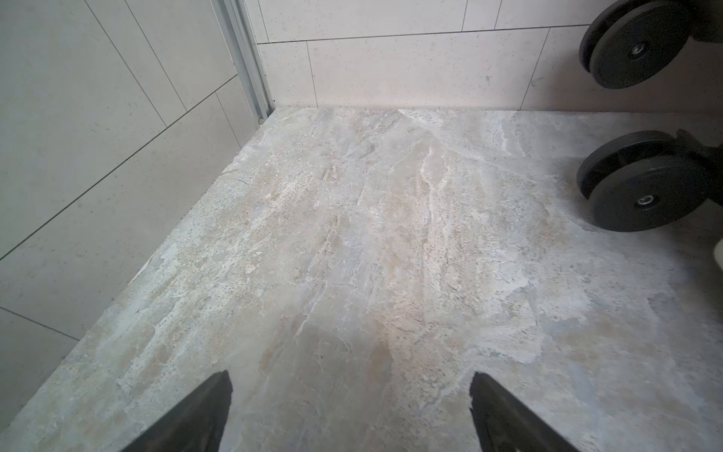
Prompt: How far away from the viewer does the point at (276, 326) sit?
Response: Roughly 7.2 inches.

Prompt: Could you check which is nearer to the camera, the point at (610, 223) or the point at (273, 432)?
Response: Pretty sure it's the point at (273, 432).

Prompt: Give me the range from the camera to the point at (261, 277).
Response: Approximately 8.3 inches.

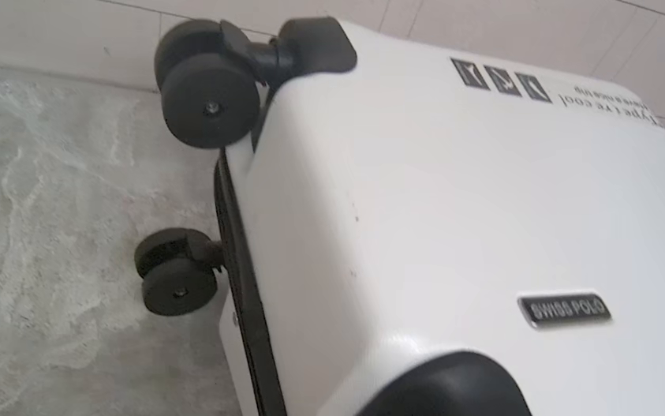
Prompt: How far away from the viewer does the point at (399, 395) sit?
Response: Roughly 7.7 inches.

Prompt: Could you check which is nearer to the camera, the point at (644, 29) or the point at (308, 46)?
Response: Pretty sure it's the point at (308, 46).

Prompt: Give me the range from the camera to the point at (92, 67).
Response: Approximately 23.7 inches.

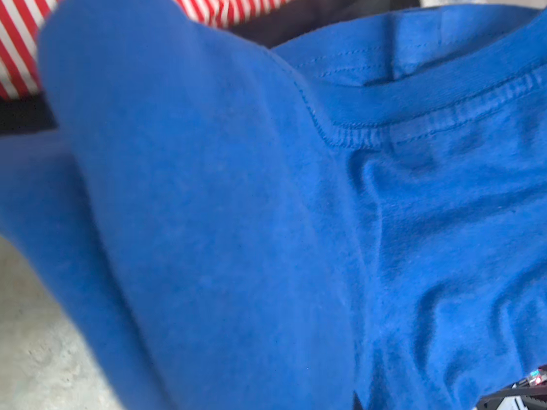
Prompt: How far away from the viewer does the point at (427, 212) sit?
Response: Roughly 5.1 inches.

Prompt: Could you check which is nearer to the camera, the point at (505, 406) or the point at (457, 409)?
Response: Pretty sure it's the point at (457, 409).

Prompt: Give me the range from the camera to the point at (471, 348).
Response: Approximately 5.3 inches.

